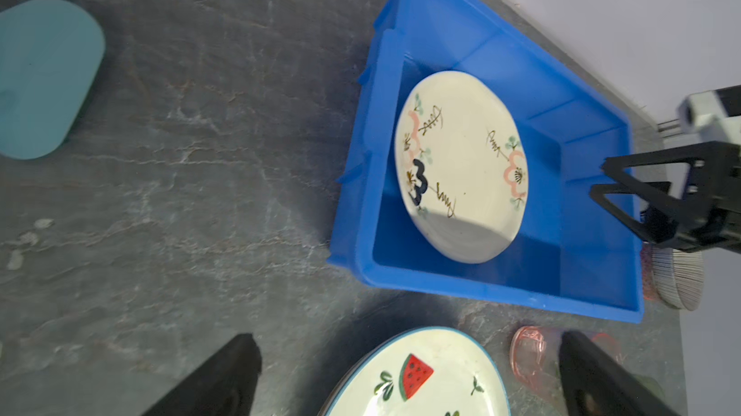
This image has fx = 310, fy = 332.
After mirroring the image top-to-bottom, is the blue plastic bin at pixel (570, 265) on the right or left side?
right
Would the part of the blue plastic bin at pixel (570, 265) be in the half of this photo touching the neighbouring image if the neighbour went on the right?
yes
